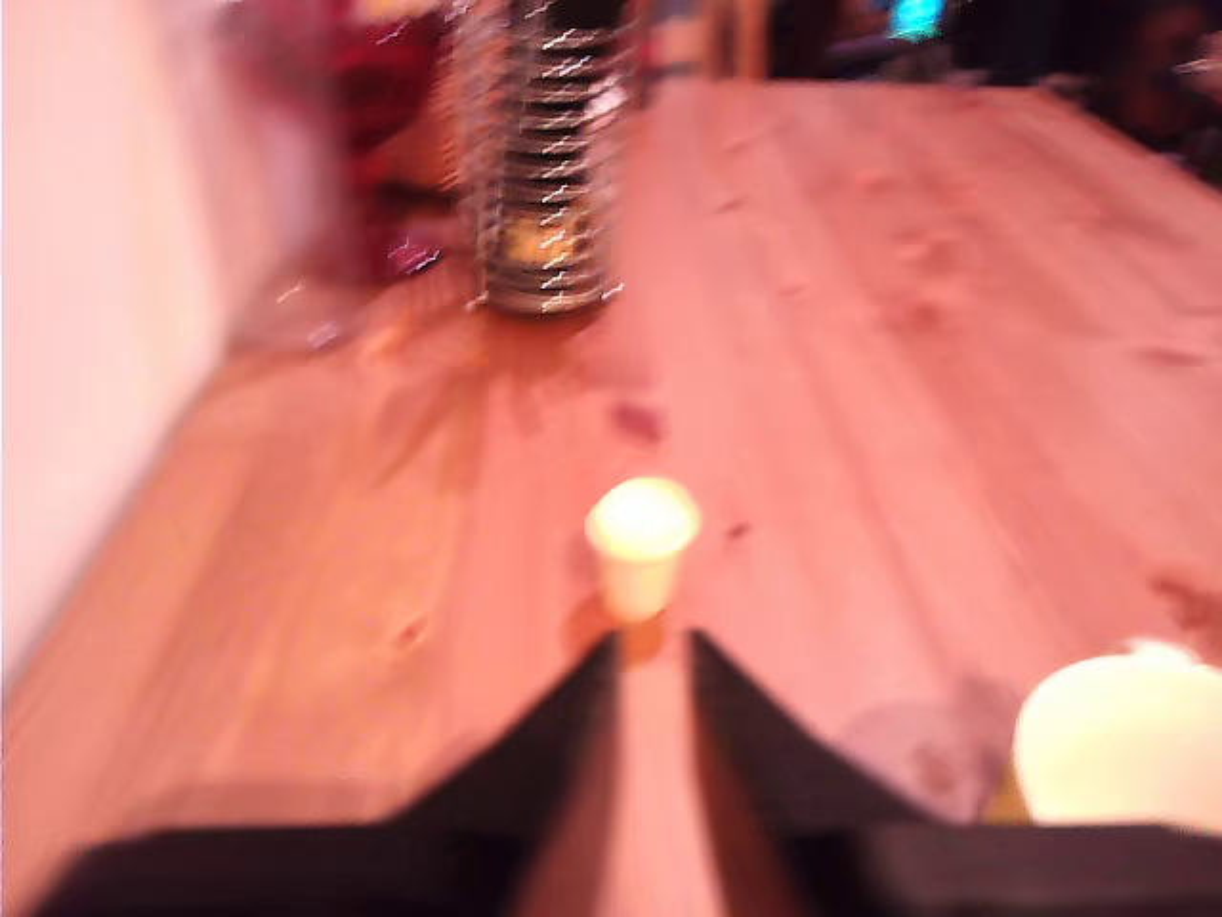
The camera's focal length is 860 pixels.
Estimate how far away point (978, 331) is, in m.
0.522
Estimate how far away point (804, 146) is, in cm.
82.2
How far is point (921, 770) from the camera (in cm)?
27.5
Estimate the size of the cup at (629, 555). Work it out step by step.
True size ≈ 5.5 cm
Endpoints: (607, 609), (661, 479)
Size in the image = √((661 − 607)² + (609 − 479)²) = 141 px
